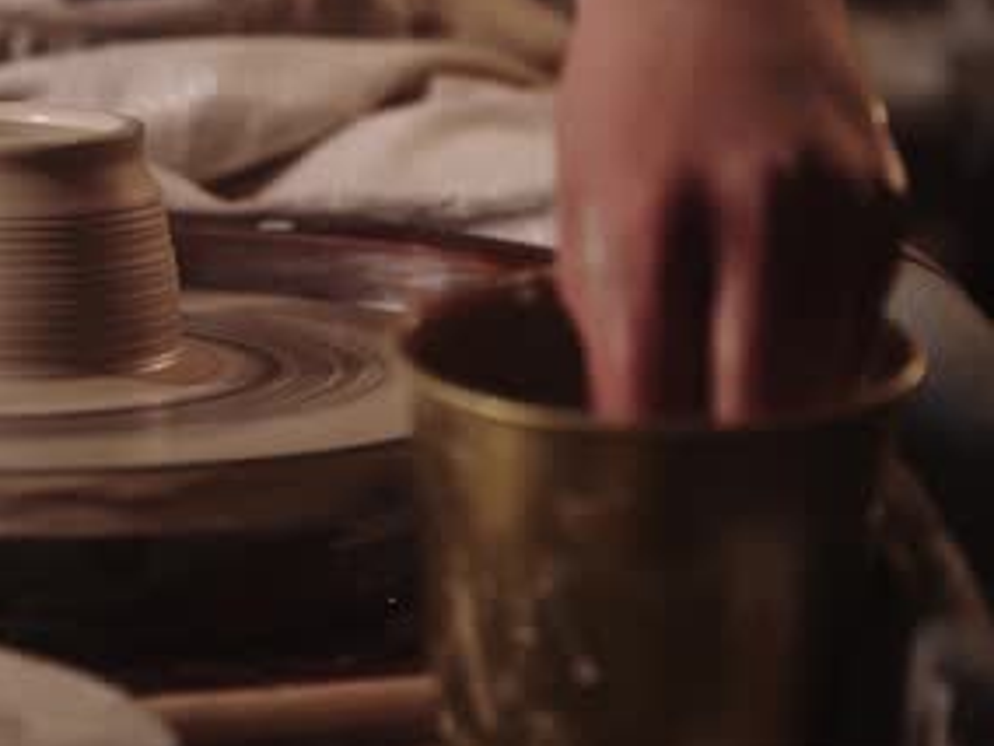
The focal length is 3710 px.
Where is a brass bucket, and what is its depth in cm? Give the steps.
Location: (631, 555)
Edges: (414, 443), (841, 639)
Apparent size = √((841 − 414)² + (639 − 443)²) = 470 px
Actual size ≈ 11.0 cm
Depth = focal length × actual size ÷ apparent size = 3710 × 11.0 ÷ 470 = 86.8 cm
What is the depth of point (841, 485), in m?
0.87
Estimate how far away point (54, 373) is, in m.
1.11
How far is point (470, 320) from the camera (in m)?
0.95
